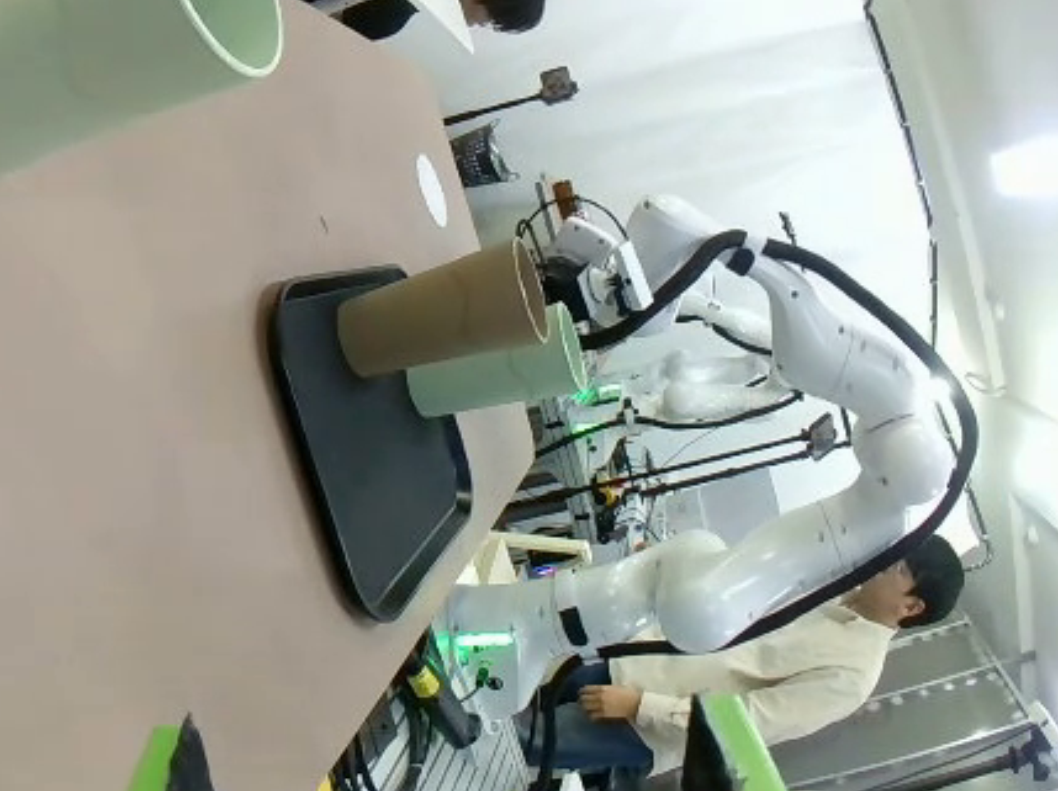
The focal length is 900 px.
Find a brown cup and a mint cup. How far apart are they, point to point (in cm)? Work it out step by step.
Brown cup: pixel (477, 304), depth ~ 66.9 cm
Mint cup: pixel (149, 13), depth ~ 25.4 cm
Offset in the image plane ~ 12.0 cm
Depth offset = 66.9 - 25.4 = 41.5 cm
Straight-line distance = sqrt(offset in the image plane**2 + depth offset**2) = sqrt(12.0**2 + 41.5**2) = 43.2 cm
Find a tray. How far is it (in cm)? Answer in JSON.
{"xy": [388, 481], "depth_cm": 73.6}
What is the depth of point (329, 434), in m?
0.654
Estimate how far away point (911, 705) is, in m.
4.037
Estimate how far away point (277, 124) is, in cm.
69.3
